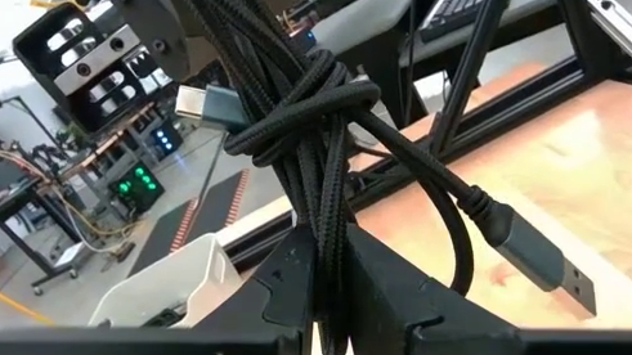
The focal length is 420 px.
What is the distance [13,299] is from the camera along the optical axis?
417.1cm

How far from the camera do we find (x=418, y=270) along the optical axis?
79mm

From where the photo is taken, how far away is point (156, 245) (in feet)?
11.253

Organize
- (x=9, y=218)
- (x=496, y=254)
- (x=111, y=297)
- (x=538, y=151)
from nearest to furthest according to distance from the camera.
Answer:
(x=496, y=254) → (x=538, y=151) → (x=111, y=297) → (x=9, y=218)

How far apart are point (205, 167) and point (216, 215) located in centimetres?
151.4

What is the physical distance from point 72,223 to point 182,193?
1143 mm

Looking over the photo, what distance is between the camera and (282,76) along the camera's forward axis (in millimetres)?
106

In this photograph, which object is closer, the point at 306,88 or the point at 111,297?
the point at 306,88

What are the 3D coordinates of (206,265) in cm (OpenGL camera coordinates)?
(-15.4, -12.4, -57.5)

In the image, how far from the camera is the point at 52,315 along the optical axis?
3289 millimetres

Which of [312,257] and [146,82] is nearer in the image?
[312,257]

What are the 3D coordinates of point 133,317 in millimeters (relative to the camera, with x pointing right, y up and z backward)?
(-262, -200, -576)

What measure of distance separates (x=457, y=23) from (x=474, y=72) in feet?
1.014

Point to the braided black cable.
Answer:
[316,187]

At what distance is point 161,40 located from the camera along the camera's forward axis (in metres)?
0.175

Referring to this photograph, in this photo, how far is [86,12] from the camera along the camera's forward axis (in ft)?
0.619

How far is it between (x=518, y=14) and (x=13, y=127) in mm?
5417

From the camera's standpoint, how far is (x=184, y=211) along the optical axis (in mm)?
3759
